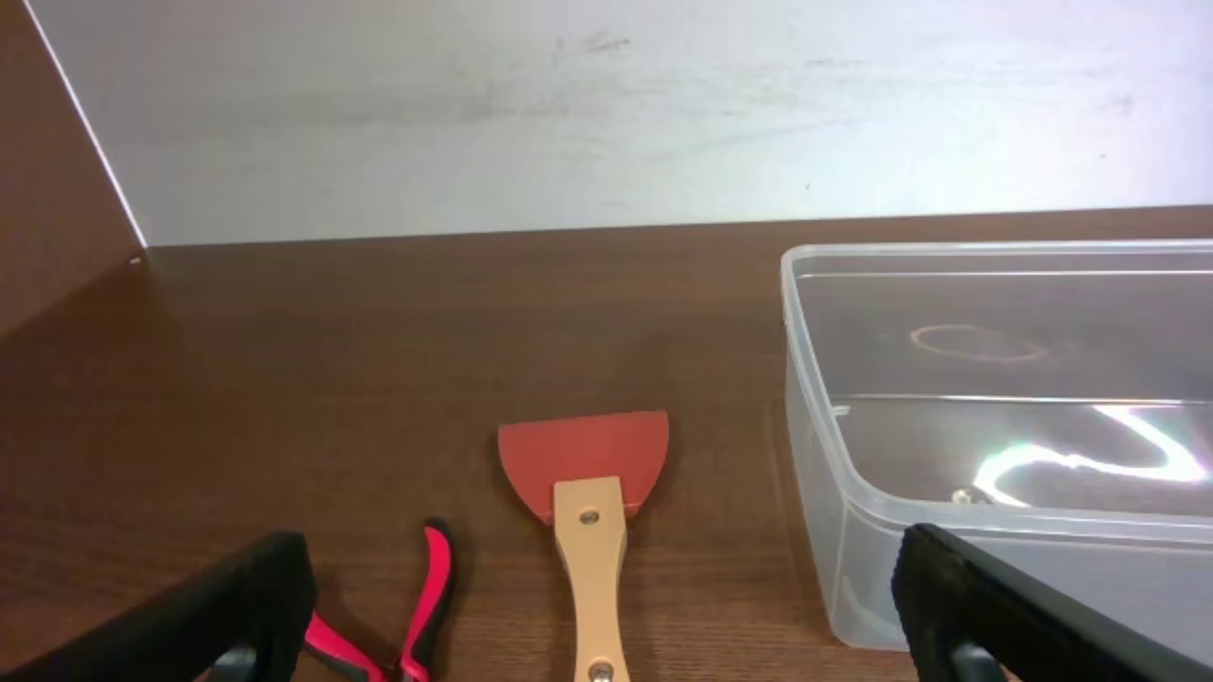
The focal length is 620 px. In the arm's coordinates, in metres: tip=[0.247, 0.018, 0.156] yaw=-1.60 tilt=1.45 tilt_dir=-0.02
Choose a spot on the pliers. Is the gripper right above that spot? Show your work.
Pliers: at (326, 643)
Going straight down, the gripper lands: below the picture
Error right in the picture ≈ -0.125 m
Error up in the picture ≈ 0.082 m
Picture right, in the arm's axes = (cos(yaw), sin(yaw)) = (cos(-1.60), sin(-1.60)) = (-0.029, -1.000)
Picture up, in the arm's axes = (-sin(yaw), cos(yaw)) = (1.000, -0.029)
Move = error right * picture right + error up * picture up = -0.125 * (-0.029, -1.000) + 0.082 * (1.000, -0.029) = (0.086, 0.123) m
Target = tip + move = (0.247, 0.018) + (0.086, 0.123) = (0.333, 0.141) m
Length of the move = sqrt(0.086^2 + 0.123^2) = 0.150 m
Lined up (within 0.02 m)? 0.150 >= 0.02, so no
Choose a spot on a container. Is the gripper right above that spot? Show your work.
Container: at (999, 362)
Going straight down, the gripper lands: below the picture
Error right in the picture ≈ 0.212 m
Error up in the picture ≈ 0.221 m
Picture right, in the arm's axes = (cos(yaw), sin(yaw)) = (cos(-1.60), sin(-1.60)) = (-0.029, -1.000)
Picture up, in the arm's axes = (-sin(yaw), cos(yaw)) = (1.000, -0.029)
Move = error right * picture right + error up * picture up = 0.212 * (-0.029, -1.000) + 0.221 * (1.000, -0.029) = (0.215, -0.218) m
Target = tip + move = (0.247, 0.018) + (0.215, -0.218) = (0.462, -0.200) m
Length of the move = sqrt(0.215^2 + (-0.218)^2) = 0.306 m
Lined up (within 0.02 m)? 0.306 >= 0.02, so no
